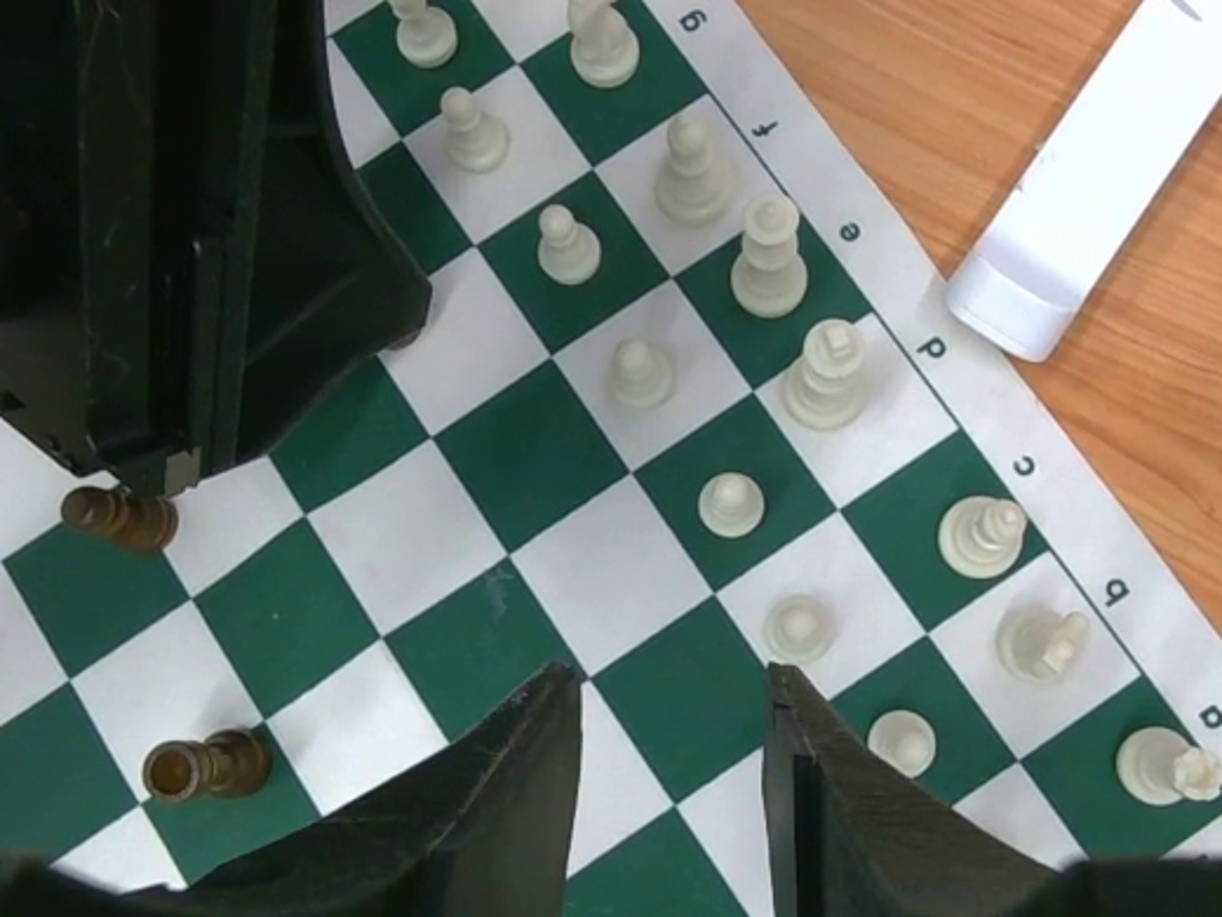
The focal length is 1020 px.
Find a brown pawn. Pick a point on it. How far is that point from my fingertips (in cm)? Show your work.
Where the fingertips would meet: at (668, 691), depth ≈ 14.9 cm
Brown pawn: at (135, 523), depth ≈ 24.5 cm
Ahead = object depth - fingertip depth = 24.5 - 14.9 = 9.6 cm
Right of the fingertips ≈ -13.4 cm
Down from the fingertips ≈ -2.8 cm
Distance = √(ahead² + right² + down²) = √(9.6² + (-13.4)² + (-2.8)²) = 16.7 cm
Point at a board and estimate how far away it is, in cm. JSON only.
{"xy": [459, 539], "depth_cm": 25.4}
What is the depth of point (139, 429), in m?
0.160
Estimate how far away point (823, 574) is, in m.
0.250
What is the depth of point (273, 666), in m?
0.252
